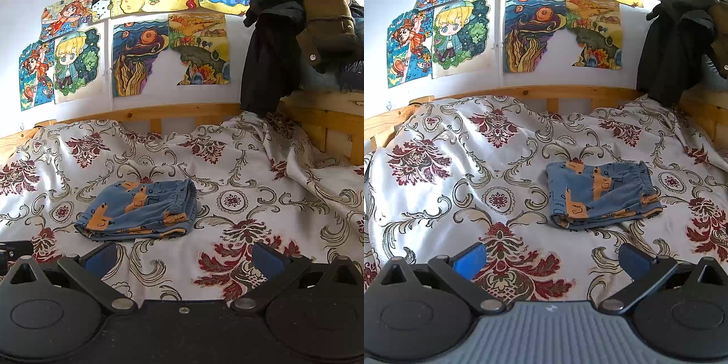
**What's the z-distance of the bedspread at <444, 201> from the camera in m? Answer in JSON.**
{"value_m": 0.333}

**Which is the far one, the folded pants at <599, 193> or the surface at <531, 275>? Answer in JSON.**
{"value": "folded pants at <599, 193>"}

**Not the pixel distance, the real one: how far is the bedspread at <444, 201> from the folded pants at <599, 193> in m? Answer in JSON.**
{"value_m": 0.275}

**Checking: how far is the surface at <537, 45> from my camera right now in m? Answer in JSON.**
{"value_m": 0.721}

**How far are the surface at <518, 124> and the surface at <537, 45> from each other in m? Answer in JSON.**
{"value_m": 0.407}

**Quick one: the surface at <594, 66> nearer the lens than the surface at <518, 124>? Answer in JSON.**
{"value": false}

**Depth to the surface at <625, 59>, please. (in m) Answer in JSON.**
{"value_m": 0.782}

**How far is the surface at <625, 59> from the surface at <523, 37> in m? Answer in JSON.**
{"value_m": 0.459}

